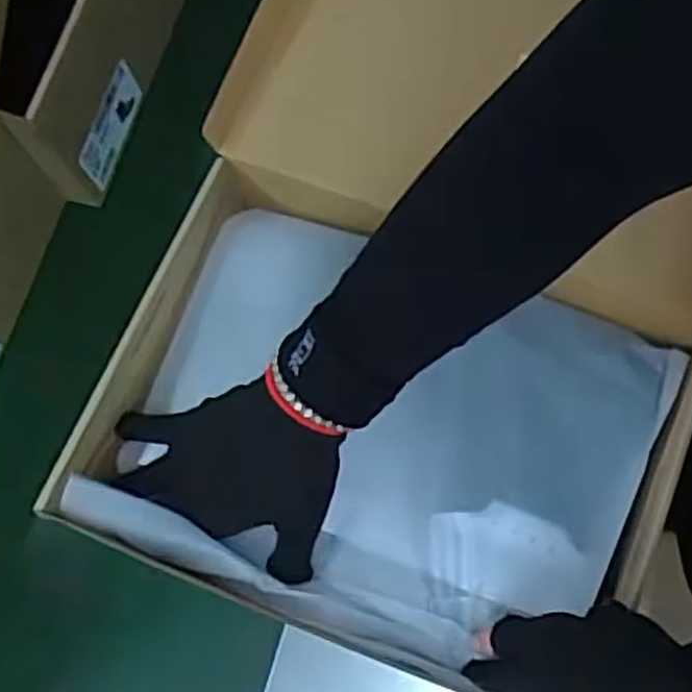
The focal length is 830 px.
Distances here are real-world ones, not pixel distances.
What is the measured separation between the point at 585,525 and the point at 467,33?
346 mm

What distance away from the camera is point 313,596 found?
47.5 centimetres

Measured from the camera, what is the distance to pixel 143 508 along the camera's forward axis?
1.616 feet

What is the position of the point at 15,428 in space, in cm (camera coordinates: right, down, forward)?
(-26.7, 6.9, 70.0)

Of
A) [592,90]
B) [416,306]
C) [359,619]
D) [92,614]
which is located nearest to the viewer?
[592,90]

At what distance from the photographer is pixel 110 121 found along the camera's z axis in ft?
2.46

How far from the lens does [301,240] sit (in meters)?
0.57

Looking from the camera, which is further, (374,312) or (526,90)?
(374,312)

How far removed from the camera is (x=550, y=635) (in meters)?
0.40

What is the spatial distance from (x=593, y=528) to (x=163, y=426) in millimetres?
272

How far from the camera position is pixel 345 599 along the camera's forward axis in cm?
47.9

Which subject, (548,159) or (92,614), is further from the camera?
(92,614)

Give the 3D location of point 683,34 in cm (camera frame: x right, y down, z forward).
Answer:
(12.9, -11.9, 31.3)

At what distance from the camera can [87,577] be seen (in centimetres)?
65.3

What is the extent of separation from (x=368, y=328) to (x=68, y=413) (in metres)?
0.41

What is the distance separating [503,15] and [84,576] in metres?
0.52

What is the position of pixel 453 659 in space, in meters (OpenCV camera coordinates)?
(0.064, 0.187, 0.480)

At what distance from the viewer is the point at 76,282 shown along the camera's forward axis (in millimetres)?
777

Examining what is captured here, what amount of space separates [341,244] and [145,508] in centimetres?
21.6

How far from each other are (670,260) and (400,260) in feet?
0.51

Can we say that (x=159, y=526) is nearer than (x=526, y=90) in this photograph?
No

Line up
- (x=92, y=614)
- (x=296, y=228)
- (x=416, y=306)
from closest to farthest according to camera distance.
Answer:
(x=416, y=306) < (x=296, y=228) < (x=92, y=614)

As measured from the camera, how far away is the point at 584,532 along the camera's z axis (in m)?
0.49
